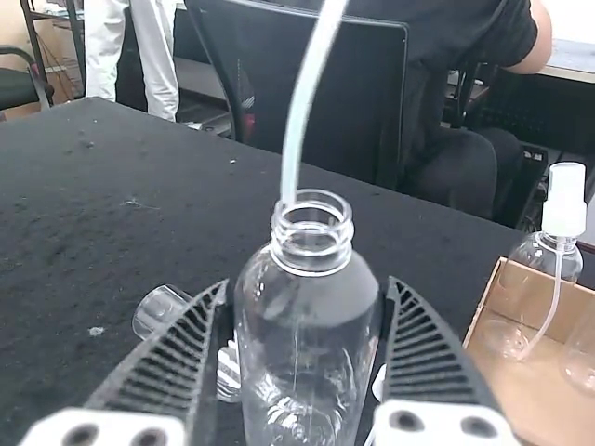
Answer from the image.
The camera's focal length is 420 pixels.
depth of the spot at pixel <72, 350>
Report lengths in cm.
Roughly 28.1 cm.

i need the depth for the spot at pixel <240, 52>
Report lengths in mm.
The depth is 750 mm.

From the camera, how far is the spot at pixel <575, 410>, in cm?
Close to 26.3 cm.

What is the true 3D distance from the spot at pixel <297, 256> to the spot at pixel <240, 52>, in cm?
Close to 71.6 cm.

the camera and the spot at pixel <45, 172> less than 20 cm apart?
no

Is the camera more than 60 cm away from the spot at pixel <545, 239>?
no

